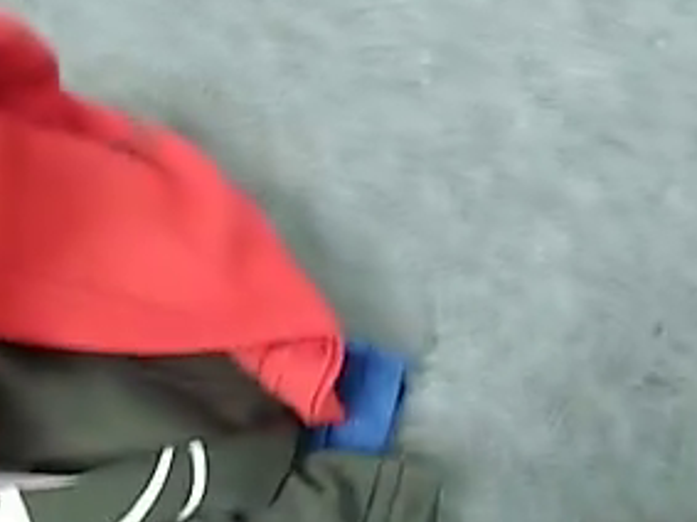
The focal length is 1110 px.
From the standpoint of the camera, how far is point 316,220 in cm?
37.5

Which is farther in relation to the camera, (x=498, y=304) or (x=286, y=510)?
(x=498, y=304)

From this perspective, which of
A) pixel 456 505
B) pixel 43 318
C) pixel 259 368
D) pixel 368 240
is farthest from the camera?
pixel 368 240

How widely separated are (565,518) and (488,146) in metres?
0.131

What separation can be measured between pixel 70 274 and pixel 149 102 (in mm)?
141

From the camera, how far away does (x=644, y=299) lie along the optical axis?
1.225 ft

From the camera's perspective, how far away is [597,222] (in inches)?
15.11

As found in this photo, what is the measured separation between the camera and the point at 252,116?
0.390m

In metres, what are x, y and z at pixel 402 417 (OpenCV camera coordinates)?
(0.017, 0.049, 0.349)

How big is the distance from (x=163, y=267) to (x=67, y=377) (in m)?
0.037

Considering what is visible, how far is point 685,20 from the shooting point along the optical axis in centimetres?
42.1

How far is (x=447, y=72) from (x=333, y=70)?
0.131 feet

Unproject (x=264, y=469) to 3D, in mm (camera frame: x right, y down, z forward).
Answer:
(-22, 54, 285)

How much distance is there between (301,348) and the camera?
0.283 metres

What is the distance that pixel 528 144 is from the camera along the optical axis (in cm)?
39.4

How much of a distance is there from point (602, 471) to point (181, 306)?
0.153 m

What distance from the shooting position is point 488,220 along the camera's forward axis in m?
0.381

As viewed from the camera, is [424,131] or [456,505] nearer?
[456,505]

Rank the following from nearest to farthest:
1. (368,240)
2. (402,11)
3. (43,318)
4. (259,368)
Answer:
(43,318), (259,368), (368,240), (402,11)

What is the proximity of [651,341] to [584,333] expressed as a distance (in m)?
0.022

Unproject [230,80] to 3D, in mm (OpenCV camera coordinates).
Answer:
(-42, -63, 396)

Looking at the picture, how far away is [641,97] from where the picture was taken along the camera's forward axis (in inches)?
15.99
